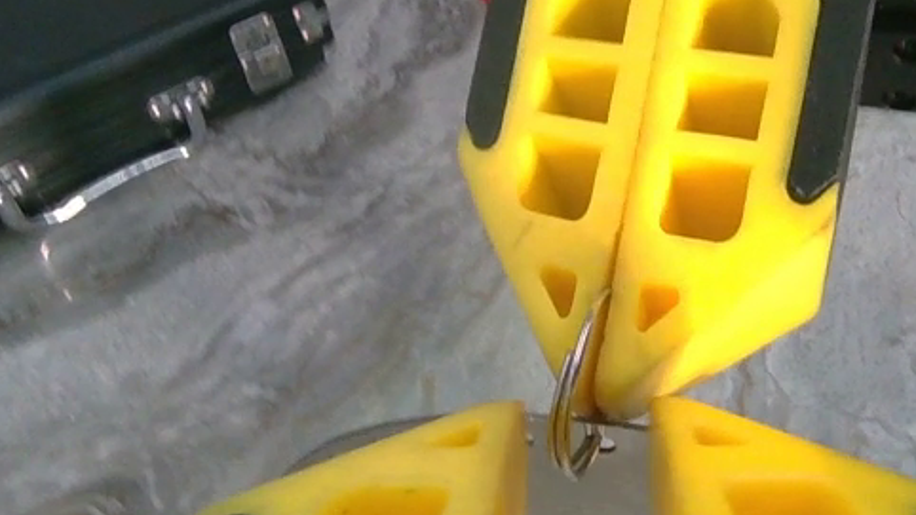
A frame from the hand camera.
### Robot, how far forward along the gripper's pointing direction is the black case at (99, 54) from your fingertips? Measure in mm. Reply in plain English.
The along-axis distance from the fingertips to the black case works out to 295 millimeters.

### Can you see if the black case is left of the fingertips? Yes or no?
Yes

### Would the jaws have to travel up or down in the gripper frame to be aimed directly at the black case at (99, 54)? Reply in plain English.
For pointing at the black case at (99, 54), the required vertical shift in the gripper frame is down.

